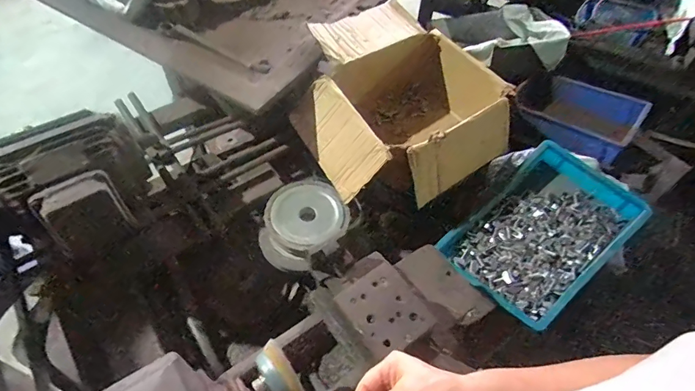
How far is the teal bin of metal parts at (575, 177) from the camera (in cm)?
87.1
